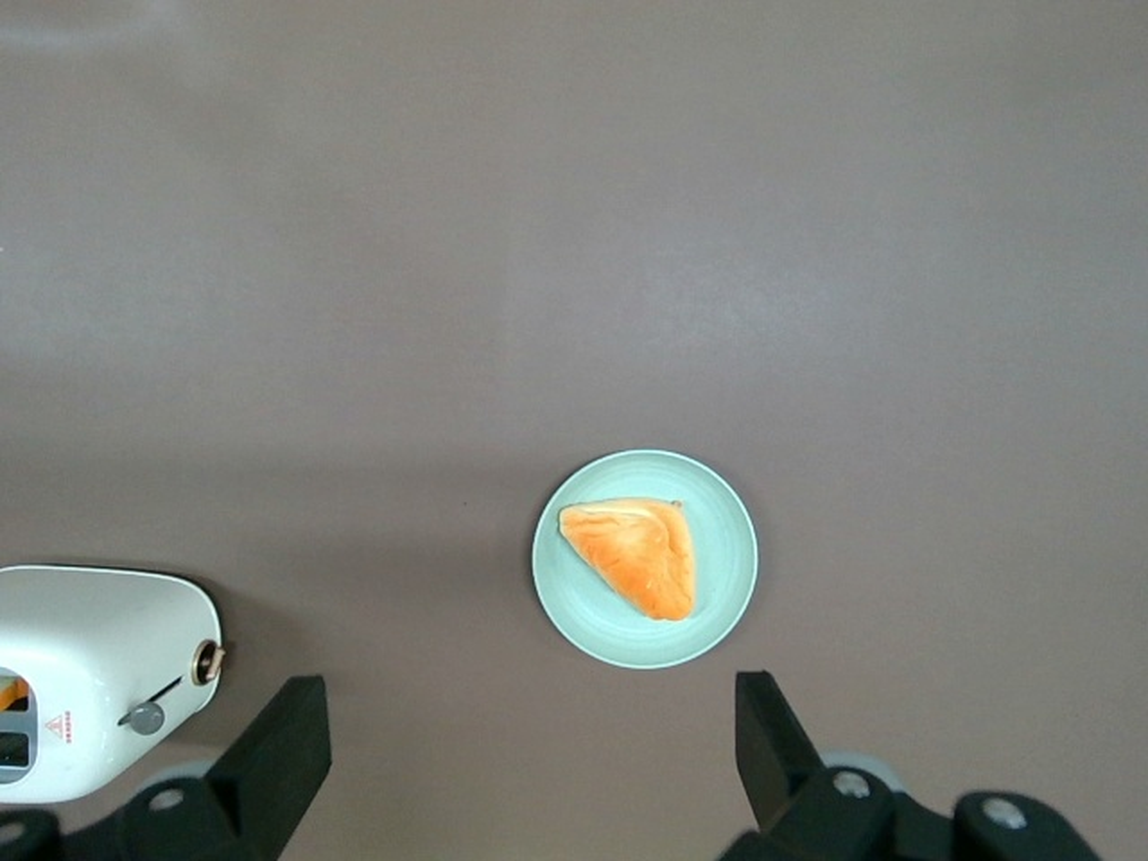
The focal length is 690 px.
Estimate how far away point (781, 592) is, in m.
0.64
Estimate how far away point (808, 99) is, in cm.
60.7
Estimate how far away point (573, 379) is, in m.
0.63
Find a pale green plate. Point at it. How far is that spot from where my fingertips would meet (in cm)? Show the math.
Where the fingertips would meet: at (538, 669), depth ≈ 15.5 cm
Pale green plate: at (587, 610), depth ≈ 63.3 cm
Ahead = object depth − fingertip depth = 63.3 − 15.5 = 47.8 cm
Right of the fingertips ≈ 1.5 cm
Down from the fingertips ≈ 11.0 cm
Total distance = √(ahead² + right² + down²) = √(47.8² + 1.5² + 11.0²) = 49.1 cm
